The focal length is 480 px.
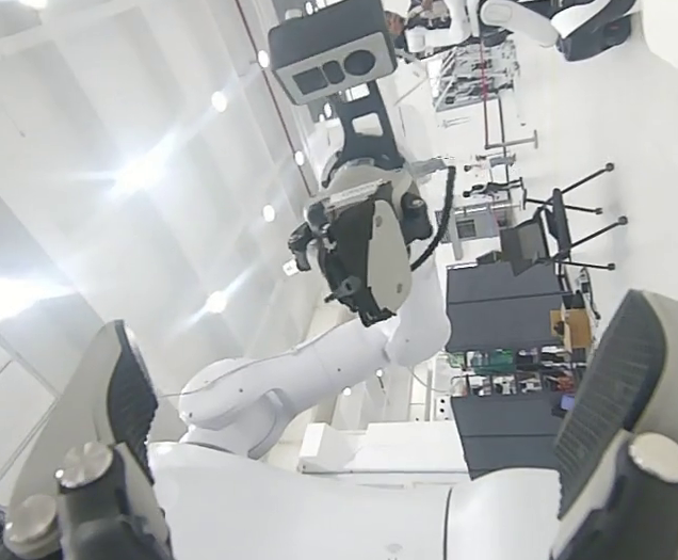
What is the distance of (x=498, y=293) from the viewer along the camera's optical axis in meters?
4.340

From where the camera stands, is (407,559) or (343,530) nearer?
(407,559)

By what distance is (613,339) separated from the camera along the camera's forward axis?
9.1cm

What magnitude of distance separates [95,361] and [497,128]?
585.8 cm

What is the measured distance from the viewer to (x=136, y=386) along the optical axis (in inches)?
4.22

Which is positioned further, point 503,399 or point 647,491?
point 503,399

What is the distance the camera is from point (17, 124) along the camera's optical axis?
4435 mm

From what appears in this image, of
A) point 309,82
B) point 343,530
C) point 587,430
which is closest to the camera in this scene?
point 587,430

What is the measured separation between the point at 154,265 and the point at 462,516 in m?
5.614

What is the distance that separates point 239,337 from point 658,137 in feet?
17.432

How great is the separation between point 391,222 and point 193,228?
19.562 ft

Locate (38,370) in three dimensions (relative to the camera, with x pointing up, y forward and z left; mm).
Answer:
(-841, 4466, 2745)

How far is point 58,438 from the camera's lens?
0.088m

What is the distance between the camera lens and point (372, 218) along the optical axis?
233 millimetres

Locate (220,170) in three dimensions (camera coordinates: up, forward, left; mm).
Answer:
(1415, 6268, 1522)

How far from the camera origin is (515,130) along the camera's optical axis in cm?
526.7

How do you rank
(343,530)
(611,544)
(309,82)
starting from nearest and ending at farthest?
(611,544) → (309,82) → (343,530)

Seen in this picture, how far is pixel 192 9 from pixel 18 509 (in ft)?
23.189

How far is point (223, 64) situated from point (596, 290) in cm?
527.0

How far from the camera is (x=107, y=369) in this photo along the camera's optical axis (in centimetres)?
10.1

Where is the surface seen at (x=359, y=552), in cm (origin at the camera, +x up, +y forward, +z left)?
(-21.6, 37.0, -1.8)

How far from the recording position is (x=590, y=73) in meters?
3.461

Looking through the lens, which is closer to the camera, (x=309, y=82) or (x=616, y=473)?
(x=616, y=473)
